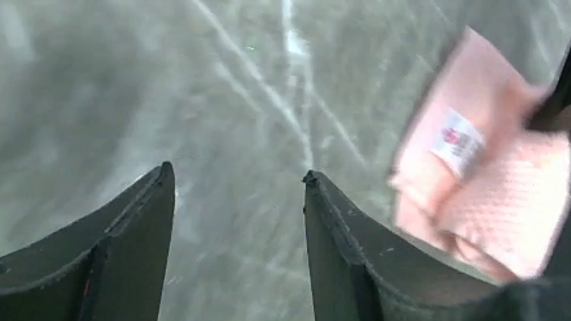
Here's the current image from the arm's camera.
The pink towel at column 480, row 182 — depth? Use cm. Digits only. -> 31.3
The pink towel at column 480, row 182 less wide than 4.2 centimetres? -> No
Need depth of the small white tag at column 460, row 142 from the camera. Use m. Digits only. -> 0.330
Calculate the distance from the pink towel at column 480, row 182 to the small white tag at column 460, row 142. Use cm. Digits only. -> 2.9
